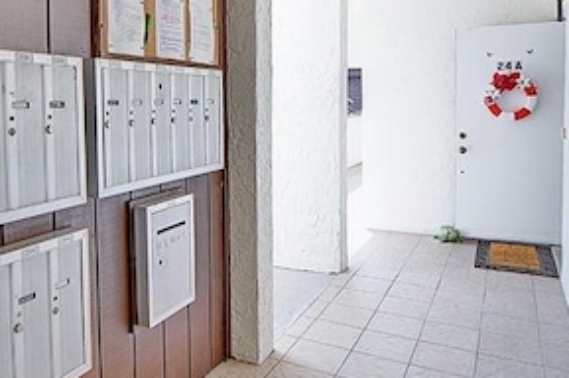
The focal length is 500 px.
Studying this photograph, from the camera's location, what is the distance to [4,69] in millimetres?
1098

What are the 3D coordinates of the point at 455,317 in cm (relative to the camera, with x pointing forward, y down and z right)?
(310, 68, 91)

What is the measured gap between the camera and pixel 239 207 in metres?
2.31

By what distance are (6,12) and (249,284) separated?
159 centimetres

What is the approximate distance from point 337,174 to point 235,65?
1.63 meters

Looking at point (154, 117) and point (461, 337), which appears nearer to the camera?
point (154, 117)

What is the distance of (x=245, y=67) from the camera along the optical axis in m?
2.21

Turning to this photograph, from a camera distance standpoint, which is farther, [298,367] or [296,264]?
[296,264]

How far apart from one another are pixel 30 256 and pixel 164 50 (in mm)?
902

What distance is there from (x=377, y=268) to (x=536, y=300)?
1.00m

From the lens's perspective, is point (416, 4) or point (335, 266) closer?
point (335, 266)

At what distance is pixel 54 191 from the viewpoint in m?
1.30

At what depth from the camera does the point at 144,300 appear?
5.72 ft

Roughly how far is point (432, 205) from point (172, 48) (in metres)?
3.55

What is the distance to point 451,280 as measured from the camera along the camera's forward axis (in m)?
3.71

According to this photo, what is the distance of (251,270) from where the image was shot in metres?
2.35

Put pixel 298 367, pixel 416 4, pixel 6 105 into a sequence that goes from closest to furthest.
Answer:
1. pixel 6 105
2. pixel 298 367
3. pixel 416 4

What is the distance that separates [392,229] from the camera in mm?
5039

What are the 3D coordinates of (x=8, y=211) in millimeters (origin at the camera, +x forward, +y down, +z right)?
(1171, 55, -692)

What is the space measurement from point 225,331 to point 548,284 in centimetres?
231

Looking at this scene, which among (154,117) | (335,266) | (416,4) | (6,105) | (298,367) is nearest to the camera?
(6,105)

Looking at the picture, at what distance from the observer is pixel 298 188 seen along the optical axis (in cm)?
388

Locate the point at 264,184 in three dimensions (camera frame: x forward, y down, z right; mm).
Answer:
(2372, -38, -113)
